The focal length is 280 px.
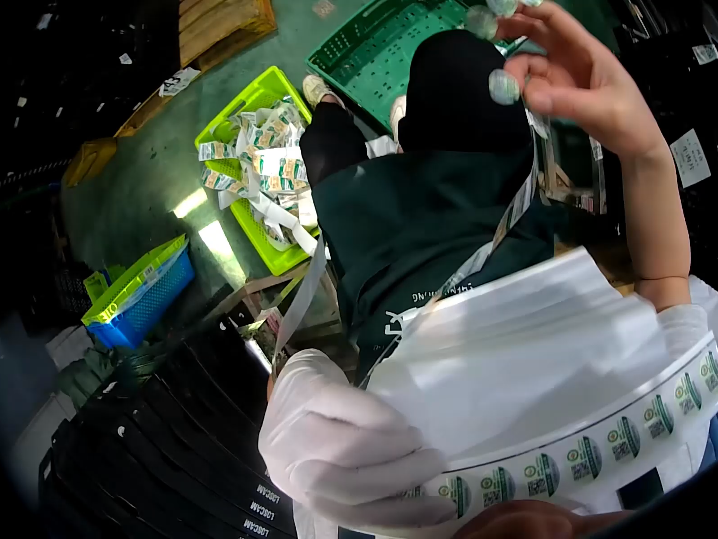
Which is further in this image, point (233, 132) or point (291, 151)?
point (233, 132)

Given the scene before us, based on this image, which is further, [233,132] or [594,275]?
[233,132]

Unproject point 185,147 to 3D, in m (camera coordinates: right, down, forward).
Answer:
(-0.784, -0.537, 0.964)

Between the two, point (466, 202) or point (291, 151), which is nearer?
point (466, 202)

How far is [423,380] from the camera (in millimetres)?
150

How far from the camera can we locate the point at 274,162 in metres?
0.76

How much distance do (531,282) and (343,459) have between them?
224 millimetres

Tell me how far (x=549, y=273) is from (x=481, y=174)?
0.522 feet

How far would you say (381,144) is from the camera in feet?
2.45

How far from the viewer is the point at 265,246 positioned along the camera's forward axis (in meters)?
0.95

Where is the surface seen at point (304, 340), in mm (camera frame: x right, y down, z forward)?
(-228, 293, 1110)

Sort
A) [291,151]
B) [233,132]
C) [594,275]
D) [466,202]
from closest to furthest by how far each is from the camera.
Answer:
[594,275]
[466,202]
[291,151]
[233,132]

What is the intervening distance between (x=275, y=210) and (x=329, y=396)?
0.86m

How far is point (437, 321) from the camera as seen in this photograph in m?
0.26

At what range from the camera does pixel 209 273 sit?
1.22 metres

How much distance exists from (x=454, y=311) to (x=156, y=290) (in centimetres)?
116.9

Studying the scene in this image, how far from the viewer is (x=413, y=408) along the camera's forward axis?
139 millimetres

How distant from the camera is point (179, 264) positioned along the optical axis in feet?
3.57

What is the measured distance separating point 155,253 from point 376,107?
1288 millimetres

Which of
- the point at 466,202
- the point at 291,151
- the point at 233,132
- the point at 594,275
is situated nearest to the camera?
the point at 594,275

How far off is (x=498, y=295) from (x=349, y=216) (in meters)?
0.31

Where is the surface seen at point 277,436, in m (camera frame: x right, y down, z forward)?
(-0.038, 0.076, 0.106)

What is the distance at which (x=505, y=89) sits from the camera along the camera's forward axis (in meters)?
0.13
